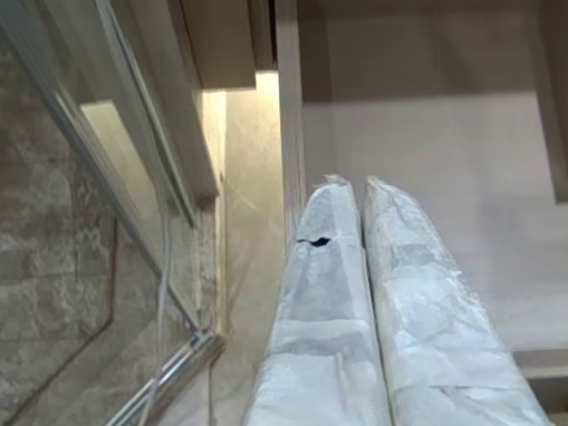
Q1. Work out how far the surface at (x=487, y=258) is from the surface at (x=230, y=221). (Unit: centimetres) Format: JSON
A1. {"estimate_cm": 36.1}

Q2. How much distance lies between the surface at (x=512, y=226) and the surface at (x=510, y=39), point to point in centimetres? Format: JSON
A2. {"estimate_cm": 19.3}

Q3. how far apart the surface at (x=30, y=125) and the surface at (x=344, y=10)
(Unit: centimetres) Format: JSON
A3. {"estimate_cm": 45.9}

Q4. Pick the farther one: the surface at (x=230, y=221) or the surface at (x=510, y=39). Format: JSON
A4. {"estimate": "surface at (x=230, y=221)"}

Q5. Report the depth value at the surface at (x=546, y=46). (Unit: centimetres) Format: JSON
A5. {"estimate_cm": 68.0}

Q6. i need the depth for the surface at (x=512, y=226)
(Unit: centimetres) Format: JSON
A6. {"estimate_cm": 63.8}

Q7. I want to know how far the surface at (x=487, y=258) is from the camera. (Unit: centimetres) Format: JSON
A7. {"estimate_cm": 62.9}

Q8. Check whether the surface at (x=344, y=10) lies at a greater depth than the surface at (x=30, y=125). Format: JSON
A8. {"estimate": false}

